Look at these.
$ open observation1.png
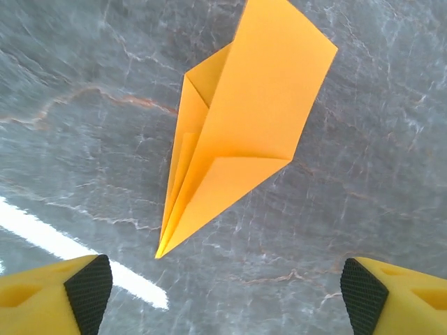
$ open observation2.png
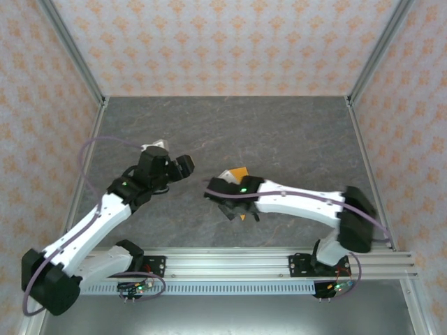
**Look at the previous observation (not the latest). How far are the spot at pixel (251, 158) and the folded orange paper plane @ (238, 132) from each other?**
2.4 cm.

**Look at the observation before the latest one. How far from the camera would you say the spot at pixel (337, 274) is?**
25.6 cm.

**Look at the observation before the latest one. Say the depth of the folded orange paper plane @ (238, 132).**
18.8 cm.

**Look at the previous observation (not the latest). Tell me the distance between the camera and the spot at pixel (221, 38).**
20.4 cm.

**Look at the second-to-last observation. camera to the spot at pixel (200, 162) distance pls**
18.1 cm.

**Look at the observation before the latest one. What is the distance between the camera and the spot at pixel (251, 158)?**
20.2 cm.

